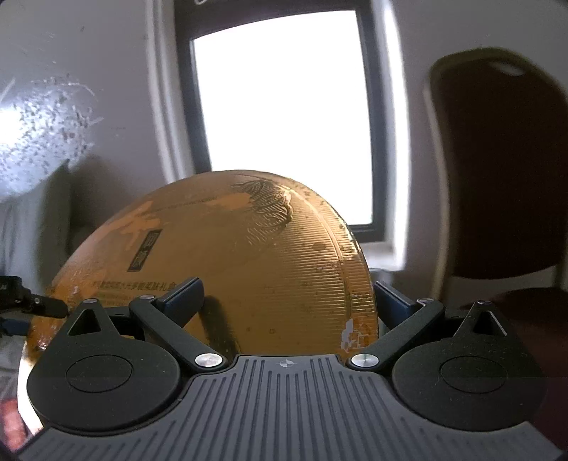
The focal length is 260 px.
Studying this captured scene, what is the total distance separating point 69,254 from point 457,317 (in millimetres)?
845

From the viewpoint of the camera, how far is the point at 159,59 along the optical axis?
1.555ft

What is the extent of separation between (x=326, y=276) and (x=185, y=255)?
0.297 feet

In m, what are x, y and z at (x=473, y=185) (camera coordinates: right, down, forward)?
(0.289, -0.067, 0.347)

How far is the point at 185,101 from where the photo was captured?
0.578m

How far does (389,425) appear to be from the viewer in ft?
0.122

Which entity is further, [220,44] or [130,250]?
[220,44]

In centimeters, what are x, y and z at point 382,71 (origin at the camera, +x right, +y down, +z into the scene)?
(18.8, -32.4, 45.8)

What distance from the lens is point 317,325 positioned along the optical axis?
0.111m

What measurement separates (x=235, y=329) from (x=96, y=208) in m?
0.771

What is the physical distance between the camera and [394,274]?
54.4 centimetres

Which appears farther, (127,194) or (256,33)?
(127,194)

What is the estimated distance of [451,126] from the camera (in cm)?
34.2

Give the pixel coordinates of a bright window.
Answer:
[284, 117]

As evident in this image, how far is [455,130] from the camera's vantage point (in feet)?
1.120

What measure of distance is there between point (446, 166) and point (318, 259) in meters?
0.341

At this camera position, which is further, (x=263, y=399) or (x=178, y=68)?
(x=178, y=68)

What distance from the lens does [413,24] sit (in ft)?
1.056
